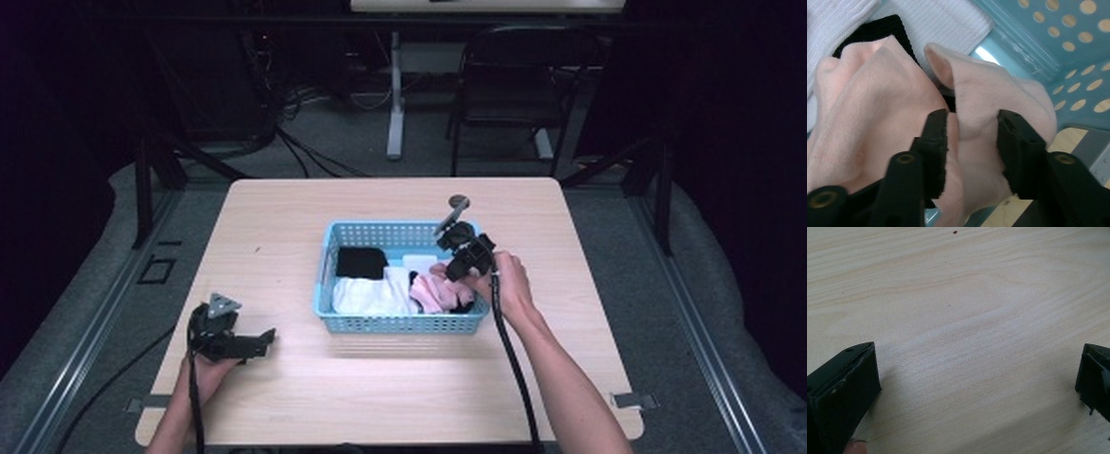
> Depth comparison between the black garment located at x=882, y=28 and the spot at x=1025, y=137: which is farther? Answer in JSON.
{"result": "black garment located at x=882, y=28"}
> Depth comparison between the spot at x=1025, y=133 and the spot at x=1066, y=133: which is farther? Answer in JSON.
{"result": "spot at x=1066, y=133"}
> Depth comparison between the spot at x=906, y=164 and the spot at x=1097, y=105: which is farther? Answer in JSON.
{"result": "spot at x=1097, y=105"}
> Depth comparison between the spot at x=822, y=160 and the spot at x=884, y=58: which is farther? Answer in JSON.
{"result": "spot at x=884, y=58"}
